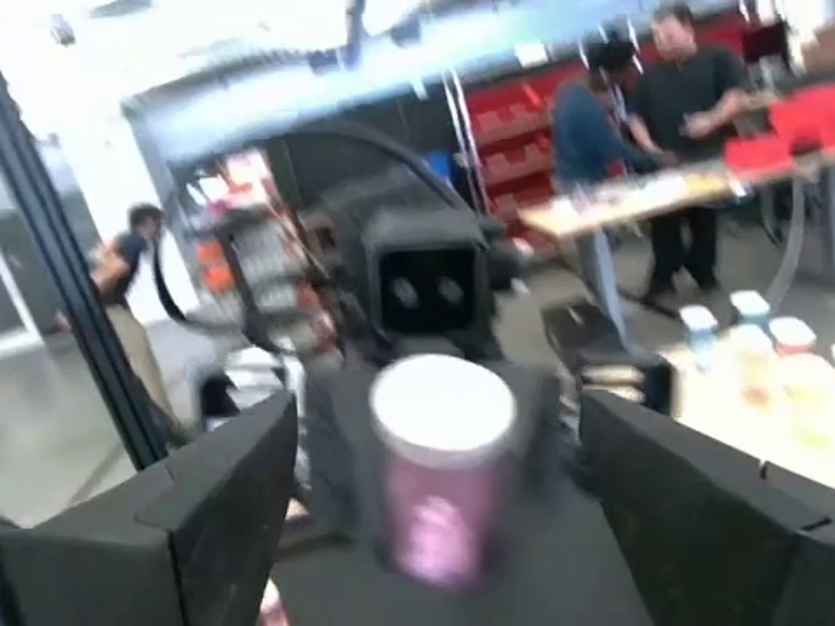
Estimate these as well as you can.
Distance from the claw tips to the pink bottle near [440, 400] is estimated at 0.9 cm.
